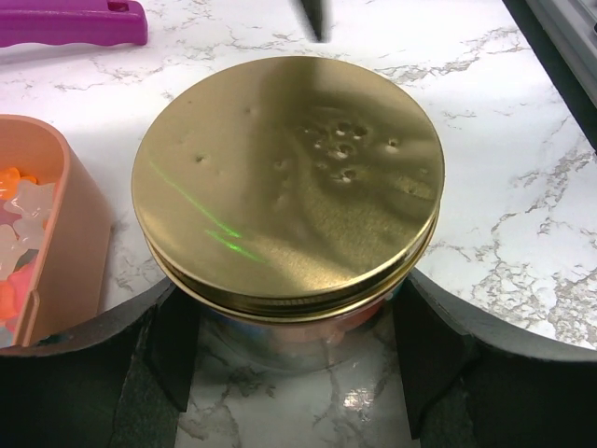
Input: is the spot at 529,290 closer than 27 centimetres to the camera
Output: yes
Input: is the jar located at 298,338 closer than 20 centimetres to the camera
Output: yes
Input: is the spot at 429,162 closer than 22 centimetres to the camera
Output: yes
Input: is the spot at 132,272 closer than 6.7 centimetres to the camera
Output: no
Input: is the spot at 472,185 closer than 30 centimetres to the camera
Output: yes
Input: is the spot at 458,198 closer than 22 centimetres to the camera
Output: yes
